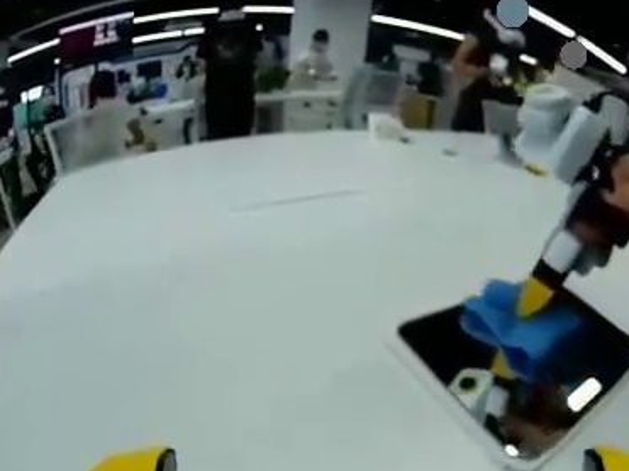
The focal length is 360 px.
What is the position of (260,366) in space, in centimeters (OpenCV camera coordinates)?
(-4.4, 10.0, 26.4)

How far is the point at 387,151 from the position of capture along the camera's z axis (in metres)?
0.949

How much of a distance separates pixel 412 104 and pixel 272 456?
4.120m

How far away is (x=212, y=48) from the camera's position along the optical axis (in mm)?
2098

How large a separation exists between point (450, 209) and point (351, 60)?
4280 millimetres

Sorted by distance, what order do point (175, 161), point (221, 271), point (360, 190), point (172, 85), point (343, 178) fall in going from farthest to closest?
point (172, 85) → point (175, 161) → point (343, 178) → point (360, 190) → point (221, 271)

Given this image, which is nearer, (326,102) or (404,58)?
(326,102)

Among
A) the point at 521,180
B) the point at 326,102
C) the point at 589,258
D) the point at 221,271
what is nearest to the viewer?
the point at 589,258

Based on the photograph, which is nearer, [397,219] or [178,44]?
[397,219]

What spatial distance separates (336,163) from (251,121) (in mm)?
1844

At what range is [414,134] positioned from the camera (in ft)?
4.103

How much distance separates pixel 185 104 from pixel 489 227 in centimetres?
270.7

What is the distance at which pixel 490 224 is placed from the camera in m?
0.514

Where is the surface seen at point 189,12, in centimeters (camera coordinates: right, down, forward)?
(-170.5, -291.8, 381.1)

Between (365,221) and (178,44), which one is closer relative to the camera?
(365,221)

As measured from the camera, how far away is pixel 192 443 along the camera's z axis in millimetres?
199

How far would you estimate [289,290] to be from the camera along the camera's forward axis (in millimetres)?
357

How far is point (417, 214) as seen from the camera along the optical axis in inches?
21.33

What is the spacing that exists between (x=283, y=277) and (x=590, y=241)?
294 mm

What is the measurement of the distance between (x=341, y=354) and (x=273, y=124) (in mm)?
2807

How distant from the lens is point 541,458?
165 mm

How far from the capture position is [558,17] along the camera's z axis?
11.071 ft

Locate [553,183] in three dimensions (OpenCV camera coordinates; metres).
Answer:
(0.625, -0.164, 0.805)
